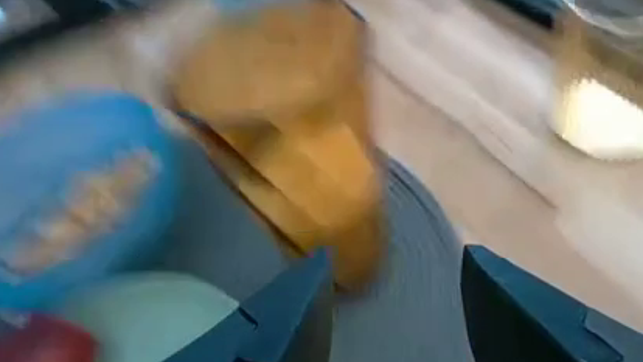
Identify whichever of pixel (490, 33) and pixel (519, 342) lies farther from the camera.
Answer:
pixel (490, 33)
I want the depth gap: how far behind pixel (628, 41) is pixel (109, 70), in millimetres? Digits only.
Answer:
267
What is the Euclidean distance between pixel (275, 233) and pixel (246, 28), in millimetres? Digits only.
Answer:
103
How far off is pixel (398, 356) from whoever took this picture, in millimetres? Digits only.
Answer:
276
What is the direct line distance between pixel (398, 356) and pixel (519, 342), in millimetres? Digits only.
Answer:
215
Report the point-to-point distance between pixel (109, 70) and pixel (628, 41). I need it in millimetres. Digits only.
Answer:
474
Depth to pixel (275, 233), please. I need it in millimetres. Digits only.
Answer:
268
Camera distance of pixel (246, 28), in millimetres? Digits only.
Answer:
246
